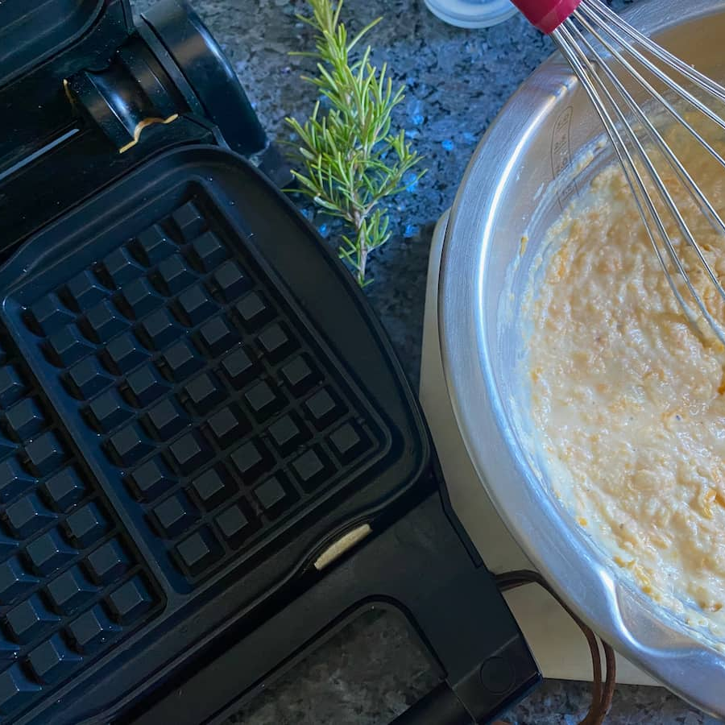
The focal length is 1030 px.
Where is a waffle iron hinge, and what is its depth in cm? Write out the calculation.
Position in the image: (126, 96)
Endpoints: (69, 100), (197, 106)
Size in the image = √((197 - 69)² + (106 - 100)²) = 128 px
True size ≈ 5.8 cm
Depth = focal length · true size / size in the image = 1030 · 5.8 / 128 = 46.7 cm
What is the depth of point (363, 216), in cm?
53.4
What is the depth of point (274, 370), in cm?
47.8
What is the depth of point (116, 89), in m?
0.463
